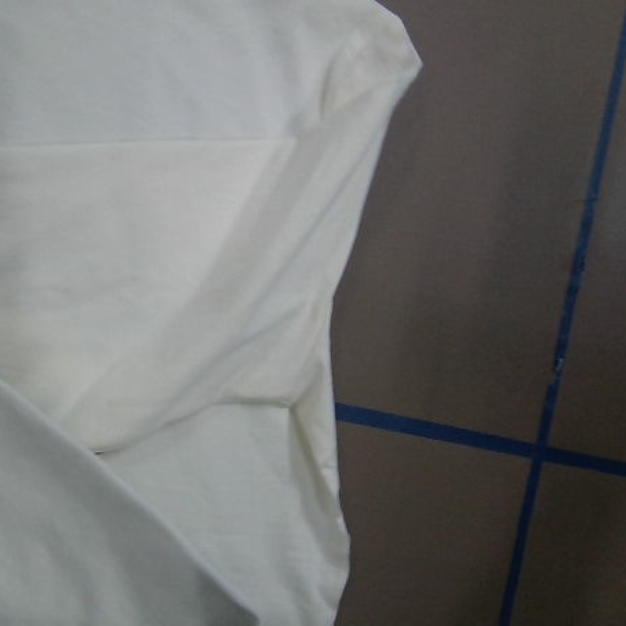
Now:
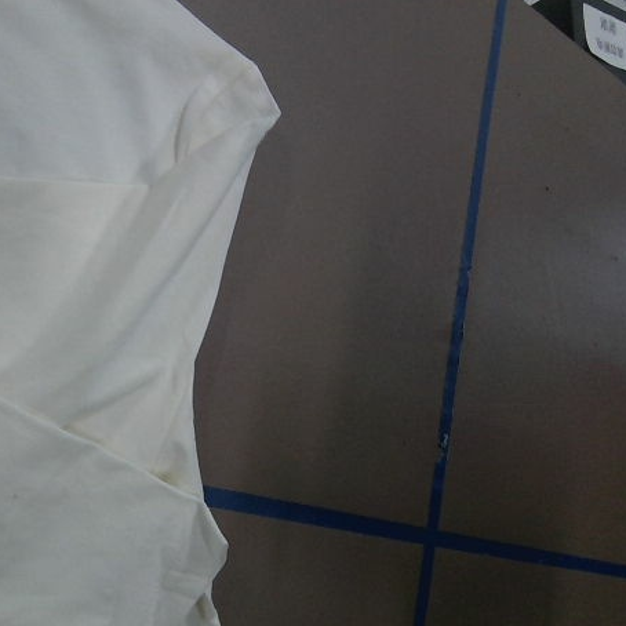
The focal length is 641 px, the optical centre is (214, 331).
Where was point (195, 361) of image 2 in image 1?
[333, 297]
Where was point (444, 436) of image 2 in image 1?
[559, 361]
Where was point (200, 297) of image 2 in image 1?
[340, 238]
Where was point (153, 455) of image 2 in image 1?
[300, 376]
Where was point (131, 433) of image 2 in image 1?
[281, 357]
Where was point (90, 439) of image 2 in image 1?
[249, 362]
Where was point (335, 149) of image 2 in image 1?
[469, 90]
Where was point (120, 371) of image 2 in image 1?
[273, 305]
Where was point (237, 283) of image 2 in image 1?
[373, 225]
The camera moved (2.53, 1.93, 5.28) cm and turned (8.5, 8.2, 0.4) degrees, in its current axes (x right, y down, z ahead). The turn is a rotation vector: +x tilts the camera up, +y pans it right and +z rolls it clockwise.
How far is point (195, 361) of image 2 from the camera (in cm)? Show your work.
In image 1: (333, 297)
Lens distortion: small
Without the rotation = (333, 297) rotated by (-8.5, -8.2, -0.4) degrees = (240, 392)
Shift in x = 240 - 195 = 45 px
Pixels from centre = 240 - 214 = 26 px
Depth = (focal length * move right - pixels from centre * move ahead) / shift = (641 * 2.53 - 26 * 5.28) / 45 = (1621.73 - 137.28) / 45 = 1484.45 / 45 = 33.0 cm
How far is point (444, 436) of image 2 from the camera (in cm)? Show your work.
In image 1: (559, 361)
Lens distortion: small
Without the rotation = (559, 361) rotated by (-8.5, -8.2, -0.4) degrees = (454, 451)
Shift in y = 451 - 436 = 15 px
Pixels from centre = 451 - 331 = 120 px
Depth = (focal length * move down - pixels from centre * move ahead) / shift = (641 * 1.93 - 120 * 5.28) / 15 = (1237.13 - 633.6) / 15 = 603.53 / 15 = 40.2 cm
